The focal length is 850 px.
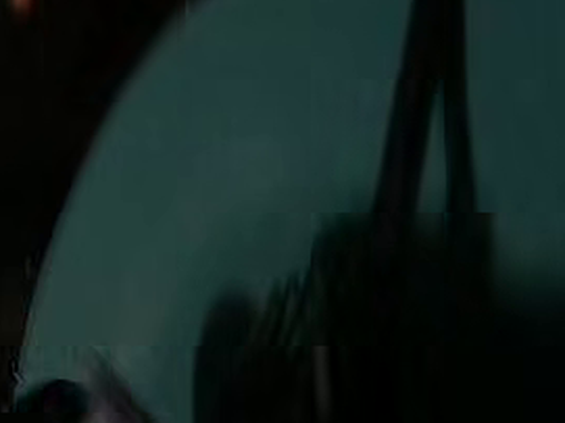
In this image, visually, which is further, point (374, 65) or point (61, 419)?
point (374, 65)

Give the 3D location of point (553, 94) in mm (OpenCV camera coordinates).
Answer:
(33, -14, 111)

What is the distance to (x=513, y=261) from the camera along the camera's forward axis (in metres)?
0.104

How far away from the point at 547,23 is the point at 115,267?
120 millimetres

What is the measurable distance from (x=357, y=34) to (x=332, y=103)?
1.3 centimetres

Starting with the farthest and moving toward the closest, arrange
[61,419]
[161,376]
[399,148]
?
[161,376] > [399,148] > [61,419]

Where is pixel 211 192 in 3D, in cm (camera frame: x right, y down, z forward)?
(-1.5, -0.4, 17.5)

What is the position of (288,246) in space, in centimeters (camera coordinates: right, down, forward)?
(0.1, 0.7, 15.3)

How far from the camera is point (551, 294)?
10.0cm

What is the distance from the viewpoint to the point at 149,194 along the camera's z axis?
18.7cm

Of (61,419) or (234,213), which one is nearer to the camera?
(61,419)

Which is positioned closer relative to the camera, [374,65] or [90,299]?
[374,65]

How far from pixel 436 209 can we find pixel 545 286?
18 mm

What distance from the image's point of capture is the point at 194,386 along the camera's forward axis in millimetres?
167

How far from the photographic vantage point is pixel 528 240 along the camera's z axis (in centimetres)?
10.4

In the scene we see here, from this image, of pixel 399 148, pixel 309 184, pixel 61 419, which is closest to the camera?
pixel 61 419

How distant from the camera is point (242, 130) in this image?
16.5 centimetres

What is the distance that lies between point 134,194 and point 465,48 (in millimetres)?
93

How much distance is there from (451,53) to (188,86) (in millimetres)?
64

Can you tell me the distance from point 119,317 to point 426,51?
0.351ft

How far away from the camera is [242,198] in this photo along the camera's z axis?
169mm

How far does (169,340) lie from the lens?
180mm

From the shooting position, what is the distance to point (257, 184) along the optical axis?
0.165 m
